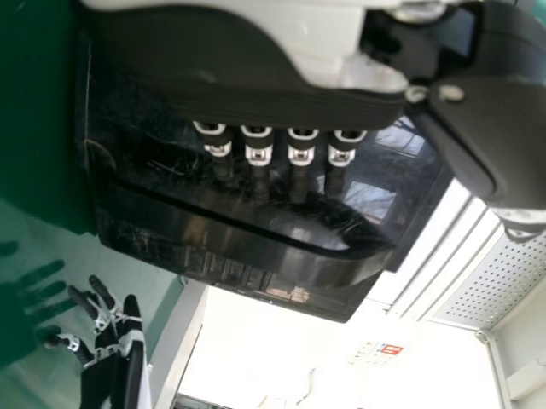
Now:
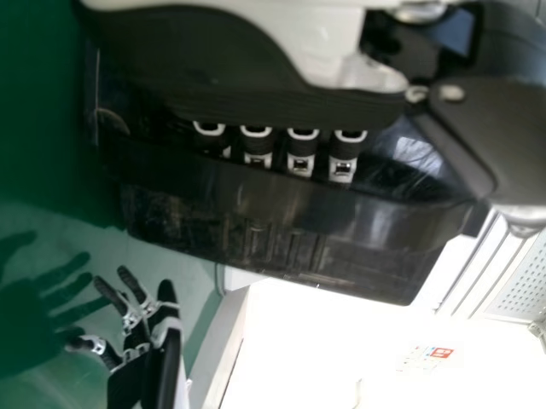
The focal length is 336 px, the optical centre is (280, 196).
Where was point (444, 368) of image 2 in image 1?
[393, 364]
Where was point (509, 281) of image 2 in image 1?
[459, 290]
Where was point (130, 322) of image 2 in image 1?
[101, 325]
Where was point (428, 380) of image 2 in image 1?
[378, 374]
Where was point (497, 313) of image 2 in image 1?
[446, 319]
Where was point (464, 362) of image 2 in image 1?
[413, 360]
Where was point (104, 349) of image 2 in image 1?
[78, 347]
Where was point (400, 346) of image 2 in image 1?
[352, 341]
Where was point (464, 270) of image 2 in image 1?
[416, 277]
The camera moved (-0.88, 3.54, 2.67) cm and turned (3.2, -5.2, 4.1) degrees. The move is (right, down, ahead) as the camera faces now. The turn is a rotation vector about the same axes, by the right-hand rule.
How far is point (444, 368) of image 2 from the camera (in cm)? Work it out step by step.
Match in image 1: (393, 364)
Lens distortion: too large to triangulate
Estimated depth ≈ 78.0 cm
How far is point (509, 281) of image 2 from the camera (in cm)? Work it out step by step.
Match in image 1: (459, 290)
Lens distortion: too large to triangulate
Estimated depth ≈ 59.0 cm
